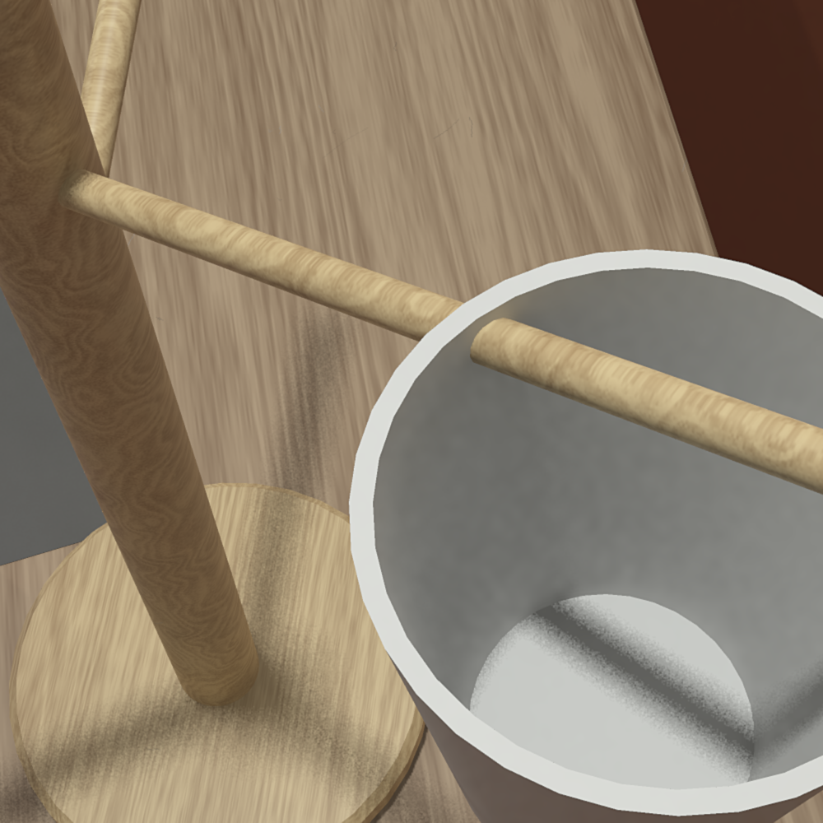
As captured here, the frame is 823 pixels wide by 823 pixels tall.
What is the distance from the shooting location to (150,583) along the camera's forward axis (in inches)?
16.24

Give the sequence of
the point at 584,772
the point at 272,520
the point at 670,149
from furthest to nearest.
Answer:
the point at 670,149, the point at 272,520, the point at 584,772

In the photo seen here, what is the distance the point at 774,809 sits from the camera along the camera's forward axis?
0.614 feet

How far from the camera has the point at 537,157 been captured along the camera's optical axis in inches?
24.14

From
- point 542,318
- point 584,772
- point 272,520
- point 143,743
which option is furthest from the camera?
point 272,520

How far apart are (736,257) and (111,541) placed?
45.8 cm

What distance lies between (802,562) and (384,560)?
0.075 meters

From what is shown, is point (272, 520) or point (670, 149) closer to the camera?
point (272, 520)

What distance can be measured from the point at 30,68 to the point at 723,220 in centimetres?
67.4

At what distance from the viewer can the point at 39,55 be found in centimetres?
24.9

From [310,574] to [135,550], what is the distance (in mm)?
125

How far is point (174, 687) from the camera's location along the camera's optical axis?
0.496 m

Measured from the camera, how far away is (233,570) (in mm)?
516

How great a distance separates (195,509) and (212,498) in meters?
0.140

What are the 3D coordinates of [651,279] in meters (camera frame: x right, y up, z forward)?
(0.033, 0.018, 0.219)

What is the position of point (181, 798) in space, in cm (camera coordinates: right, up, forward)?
(-6.9, -11.7, 47.9)

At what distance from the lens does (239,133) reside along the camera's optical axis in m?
0.624

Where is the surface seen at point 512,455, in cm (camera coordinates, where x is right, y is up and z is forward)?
(1.5, -0.7, 24.3)

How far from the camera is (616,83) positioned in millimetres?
630

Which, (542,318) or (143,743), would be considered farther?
(143,743)

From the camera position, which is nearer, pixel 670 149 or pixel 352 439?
pixel 352 439

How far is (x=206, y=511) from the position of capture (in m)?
0.399

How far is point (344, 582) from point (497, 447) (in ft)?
0.919
